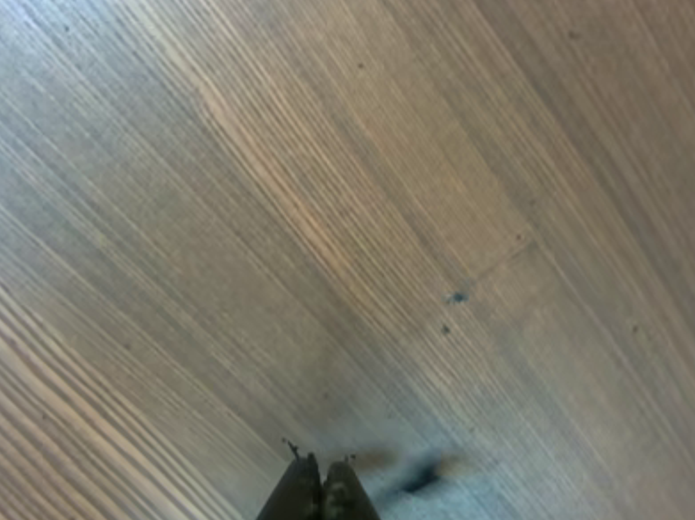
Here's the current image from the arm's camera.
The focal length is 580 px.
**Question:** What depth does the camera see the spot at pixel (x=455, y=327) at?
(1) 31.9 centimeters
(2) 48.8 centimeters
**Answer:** 1

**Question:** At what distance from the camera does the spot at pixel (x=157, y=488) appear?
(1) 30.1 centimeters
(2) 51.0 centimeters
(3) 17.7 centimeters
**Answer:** 1

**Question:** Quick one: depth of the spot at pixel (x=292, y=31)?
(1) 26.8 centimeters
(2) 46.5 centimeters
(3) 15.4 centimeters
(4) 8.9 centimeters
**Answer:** 1

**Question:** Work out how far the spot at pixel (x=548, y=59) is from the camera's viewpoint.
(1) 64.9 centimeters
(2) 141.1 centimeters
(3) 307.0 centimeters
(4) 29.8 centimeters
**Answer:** 4

